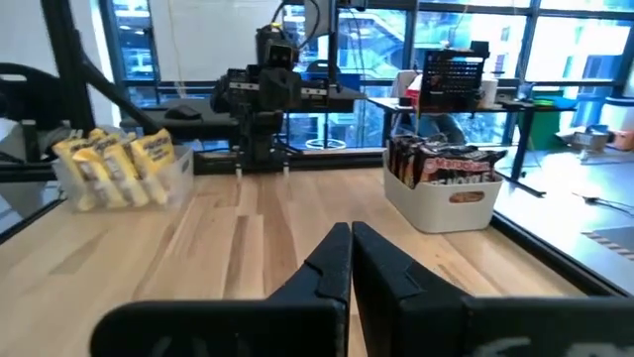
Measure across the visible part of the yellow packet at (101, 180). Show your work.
Real size ≈ 10.6 cm
Edge pixels: (81, 149), (119, 206)
Size in pixels = √((119 − 81)² + (206 − 149)²) = 69 px
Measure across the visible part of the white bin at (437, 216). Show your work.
Real size ≈ 18.0 cm
Edge pixels: (386, 196), (492, 210)
Size in pixels = √((492 − 386)² + (210 − 196)²) = 107 px
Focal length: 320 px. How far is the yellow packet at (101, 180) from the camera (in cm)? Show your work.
Depth = focal length × real size ÷ size in pixels = 320 × 10.6 ÷ 69 = 49.2 cm
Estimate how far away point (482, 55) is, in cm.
223.6
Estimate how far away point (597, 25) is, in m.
4.000
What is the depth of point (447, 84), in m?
2.328
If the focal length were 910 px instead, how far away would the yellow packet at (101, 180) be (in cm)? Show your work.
Depth = focal length × real size ÷ size in pixels = 910 × 10.6 ÷ 69 = 139.8 cm
